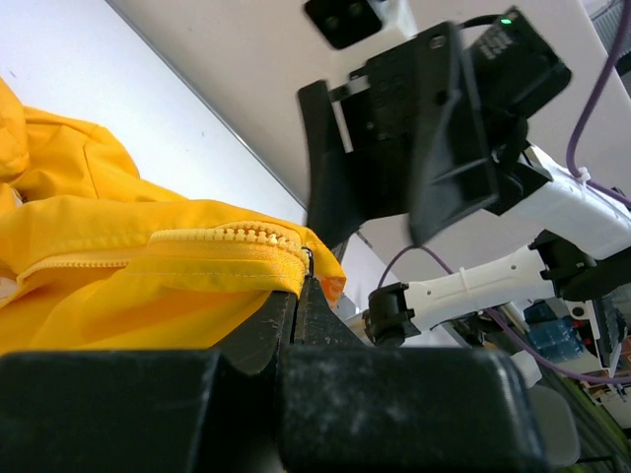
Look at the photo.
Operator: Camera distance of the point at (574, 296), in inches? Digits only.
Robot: 17.7
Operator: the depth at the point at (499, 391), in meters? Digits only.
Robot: 0.033
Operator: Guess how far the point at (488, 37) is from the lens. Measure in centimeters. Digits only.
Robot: 26.4
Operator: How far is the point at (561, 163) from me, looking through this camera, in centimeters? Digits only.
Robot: 68.7
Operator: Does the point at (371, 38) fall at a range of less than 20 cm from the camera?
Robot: no
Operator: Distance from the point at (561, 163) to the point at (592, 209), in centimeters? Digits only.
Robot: 37.5
